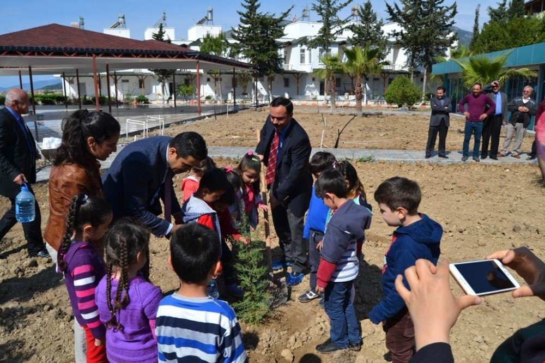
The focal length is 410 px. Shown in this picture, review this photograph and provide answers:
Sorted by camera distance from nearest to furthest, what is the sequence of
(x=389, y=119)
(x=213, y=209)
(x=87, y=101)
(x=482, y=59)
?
(x=213, y=209), (x=482, y=59), (x=389, y=119), (x=87, y=101)

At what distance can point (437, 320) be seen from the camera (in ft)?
3.52

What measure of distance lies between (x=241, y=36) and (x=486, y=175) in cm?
3966

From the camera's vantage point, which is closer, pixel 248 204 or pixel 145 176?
pixel 145 176

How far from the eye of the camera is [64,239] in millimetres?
2242

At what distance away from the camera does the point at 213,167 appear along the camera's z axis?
3.44m

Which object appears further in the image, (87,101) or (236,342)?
(87,101)

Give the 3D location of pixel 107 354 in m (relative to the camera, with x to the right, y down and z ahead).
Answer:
(-0.91, 0.95, 2.26)

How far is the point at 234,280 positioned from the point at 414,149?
28.4 ft

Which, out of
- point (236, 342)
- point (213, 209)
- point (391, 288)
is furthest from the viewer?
point (213, 209)

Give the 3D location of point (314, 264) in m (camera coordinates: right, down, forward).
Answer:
(0.38, 0.74, 3.68)

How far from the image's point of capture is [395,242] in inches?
94.0

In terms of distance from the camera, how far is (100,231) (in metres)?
2.40

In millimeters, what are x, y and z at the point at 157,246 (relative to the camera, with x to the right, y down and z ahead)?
(-1384, 776, 4914)

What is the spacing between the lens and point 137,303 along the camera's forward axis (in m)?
2.07

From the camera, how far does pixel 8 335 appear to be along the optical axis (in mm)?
3236

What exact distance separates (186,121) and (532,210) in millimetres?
14503

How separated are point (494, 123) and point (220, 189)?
832 centimetres

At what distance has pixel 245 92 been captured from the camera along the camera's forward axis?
151 ft

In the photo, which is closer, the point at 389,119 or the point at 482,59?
the point at 482,59

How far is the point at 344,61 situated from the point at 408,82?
66.1 ft

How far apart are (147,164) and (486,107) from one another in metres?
8.51

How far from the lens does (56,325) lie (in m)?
3.39
